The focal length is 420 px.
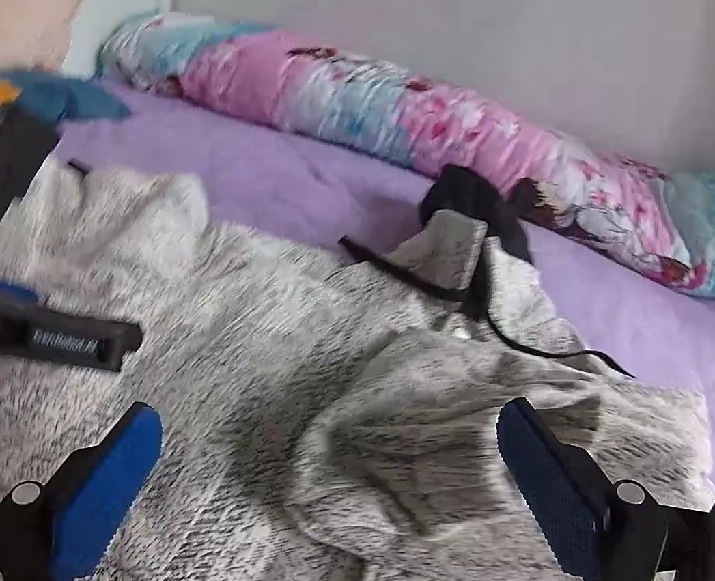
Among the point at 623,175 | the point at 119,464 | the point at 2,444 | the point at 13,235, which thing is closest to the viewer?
the point at 119,464

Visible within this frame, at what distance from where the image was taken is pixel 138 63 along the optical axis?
92.0 centimetres

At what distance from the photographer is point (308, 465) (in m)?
0.197

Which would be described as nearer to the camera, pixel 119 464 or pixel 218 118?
pixel 119 464

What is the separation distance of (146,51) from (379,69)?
2.110 ft

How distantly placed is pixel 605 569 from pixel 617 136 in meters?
1.266

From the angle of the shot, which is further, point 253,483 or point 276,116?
point 276,116

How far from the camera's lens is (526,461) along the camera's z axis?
0.096 m

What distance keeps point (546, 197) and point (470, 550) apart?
739 mm

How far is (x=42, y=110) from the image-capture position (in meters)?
0.607

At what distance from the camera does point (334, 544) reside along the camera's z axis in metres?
0.183

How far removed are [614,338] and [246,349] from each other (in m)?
0.467

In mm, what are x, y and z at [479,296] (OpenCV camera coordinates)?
(110, 6, 372)

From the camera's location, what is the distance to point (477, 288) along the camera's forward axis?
0.374 m

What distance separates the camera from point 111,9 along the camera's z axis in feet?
3.102

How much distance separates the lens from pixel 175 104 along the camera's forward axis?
911 millimetres

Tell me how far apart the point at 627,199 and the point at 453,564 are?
858mm

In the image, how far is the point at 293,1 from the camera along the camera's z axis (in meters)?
1.104

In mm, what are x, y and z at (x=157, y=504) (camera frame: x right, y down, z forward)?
(-100, 110, 177)

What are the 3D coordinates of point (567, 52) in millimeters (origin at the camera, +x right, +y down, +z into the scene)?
(601, -662, 936)

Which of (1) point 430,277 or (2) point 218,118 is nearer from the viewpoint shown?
(1) point 430,277

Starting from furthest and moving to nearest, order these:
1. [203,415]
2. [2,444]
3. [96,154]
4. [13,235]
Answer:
[96,154] → [13,235] → [203,415] → [2,444]

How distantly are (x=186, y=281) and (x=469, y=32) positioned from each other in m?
1.099
